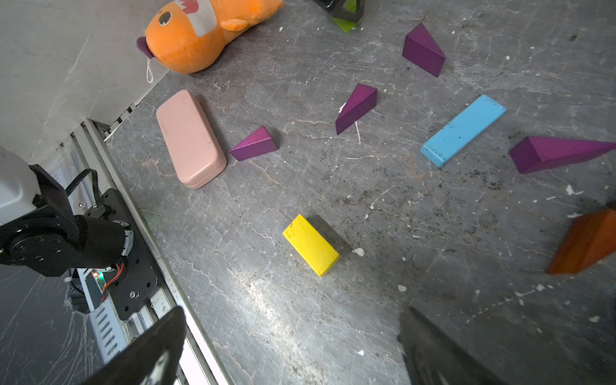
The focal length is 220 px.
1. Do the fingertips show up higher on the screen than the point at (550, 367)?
yes
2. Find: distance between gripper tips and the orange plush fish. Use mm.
403
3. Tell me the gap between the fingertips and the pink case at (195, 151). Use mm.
281
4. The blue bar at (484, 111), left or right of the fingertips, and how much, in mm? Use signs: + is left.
-205
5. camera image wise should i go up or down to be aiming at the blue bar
up
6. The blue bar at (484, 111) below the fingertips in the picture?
no
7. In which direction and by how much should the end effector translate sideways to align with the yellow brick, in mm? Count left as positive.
-7
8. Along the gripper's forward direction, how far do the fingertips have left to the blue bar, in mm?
189
